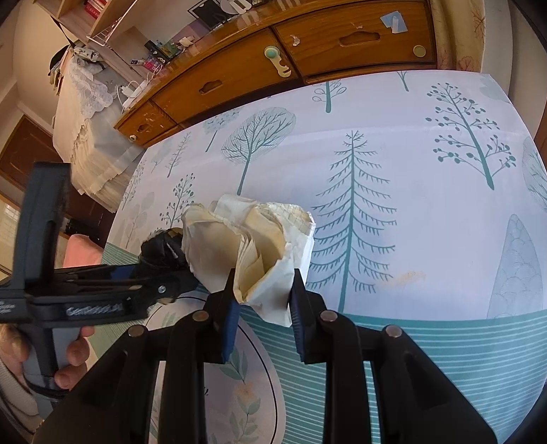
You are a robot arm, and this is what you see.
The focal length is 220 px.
What's the camera depth reading for the spot at (x=133, y=65)?
about 74.4 cm
Give the pixel coordinates of a brown wooden cabinet.
(x=307, y=47)
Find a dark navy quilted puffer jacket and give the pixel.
This image doesn't seem to have a dark navy quilted puffer jacket in it.
So how far away from us is the spot at (x=264, y=80) in this picture?
about 46.7 cm
